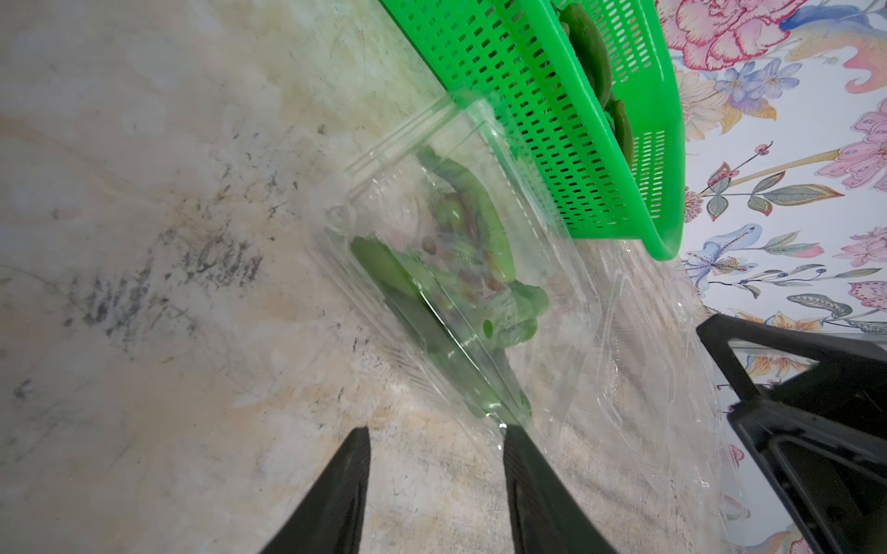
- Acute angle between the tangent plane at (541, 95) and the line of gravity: 10°
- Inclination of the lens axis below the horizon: 48°
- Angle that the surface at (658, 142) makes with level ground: 84°
